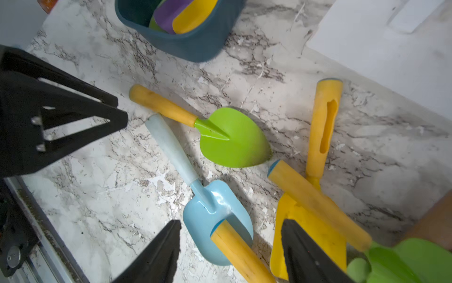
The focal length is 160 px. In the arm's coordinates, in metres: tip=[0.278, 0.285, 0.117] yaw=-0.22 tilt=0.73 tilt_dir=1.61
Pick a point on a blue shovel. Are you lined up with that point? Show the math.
Blue shovel: pixel (214, 205)
Spot straight below the gripper: (247, 205)
Offset right in the picture ≈ -0.042 m
Offset up in the picture ≈ -0.002 m
Picture right, in the arm's axes = (cos(yaw), sin(yaw)) = (cos(-0.22), sin(-0.22)) = (0.976, -0.218)
Picture up, in the arm's axes = (-sin(yaw), cos(yaw)) = (0.218, 0.976)
Move = offset right × picture right + offset up × picture up = -0.042 × (0.976, -0.218) + (-0.002) × (0.218, 0.976) = (-0.041, 0.007) m
New position = tip + move = (0.278, 0.285) + (-0.041, 0.007) = (0.237, 0.292) m
Distance to move = √((-0.041)² + 0.007²) = 0.042 m
Lined up (within 0.02 m)? 0.042 ≥ 0.02, so no
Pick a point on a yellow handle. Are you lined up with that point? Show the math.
Yellow handle: pixel (143, 96)
Spot straight below the gripper: (247, 205)
Offset right in the picture ≈ -0.134 m
Offset up in the picture ≈ 0.131 m
Picture right, in the arm's axes = (cos(yaw), sin(yaw)) = (cos(-0.22), sin(-0.22)) = (0.976, -0.218)
Picture up, in the arm's axes = (-sin(yaw), cos(yaw)) = (0.218, 0.976)
Move = offset right × picture right + offset up × picture up = -0.134 × (0.976, -0.218) + 0.131 × (0.218, 0.976) = (-0.102, 0.157) m
New position = tip + move = (0.278, 0.285) + (-0.102, 0.157) = (0.176, 0.442) m
Distance to move = √((-0.102)² + 0.157²) = 0.187 m
Lined up (within 0.02 m)? 0.187 ≥ 0.02, so no
